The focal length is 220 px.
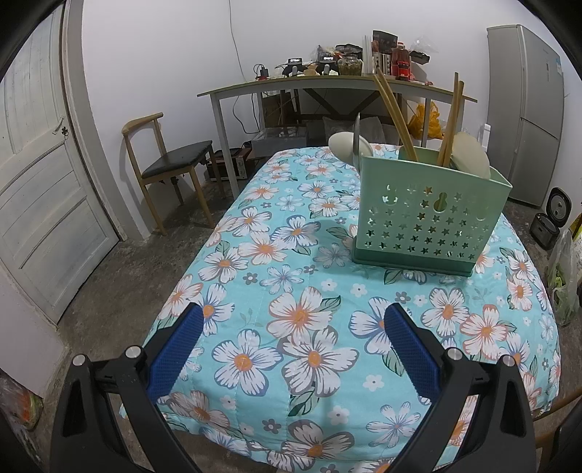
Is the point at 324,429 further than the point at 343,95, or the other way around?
the point at 343,95

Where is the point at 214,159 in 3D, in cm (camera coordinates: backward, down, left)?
(-126.1, -53.5, 47.8)

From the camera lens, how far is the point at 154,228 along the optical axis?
1.24 meters

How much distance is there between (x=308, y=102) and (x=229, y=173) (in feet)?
3.60

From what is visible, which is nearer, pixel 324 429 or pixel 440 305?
pixel 324 429

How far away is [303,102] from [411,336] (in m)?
2.03

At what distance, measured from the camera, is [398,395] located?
5.64 inches

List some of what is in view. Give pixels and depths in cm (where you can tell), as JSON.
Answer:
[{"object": "white door", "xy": [40, 182]}, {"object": "floral tablecloth", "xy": [291, 291], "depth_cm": 24.4}, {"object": "wooden chair", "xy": [167, 167], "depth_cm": 92.2}, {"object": "cluttered desk", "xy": [327, 84], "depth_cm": 68.1}, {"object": "green utensil basket", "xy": [429, 215], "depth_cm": 20.3}, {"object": "grey fridge", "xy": [524, 109]}]

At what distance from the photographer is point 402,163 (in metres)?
0.18

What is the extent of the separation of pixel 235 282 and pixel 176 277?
84.0cm

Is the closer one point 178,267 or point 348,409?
point 348,409

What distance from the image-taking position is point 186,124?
1299 millimetres

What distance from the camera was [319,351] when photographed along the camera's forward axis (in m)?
0.19

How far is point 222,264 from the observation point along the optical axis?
11.10 inches

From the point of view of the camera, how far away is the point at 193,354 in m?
0.19

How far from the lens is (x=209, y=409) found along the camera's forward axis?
162 mm

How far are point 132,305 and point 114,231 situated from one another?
655 millimetres

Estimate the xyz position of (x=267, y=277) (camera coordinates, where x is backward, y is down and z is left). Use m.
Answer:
(-0.263, 0.038, 0.028)
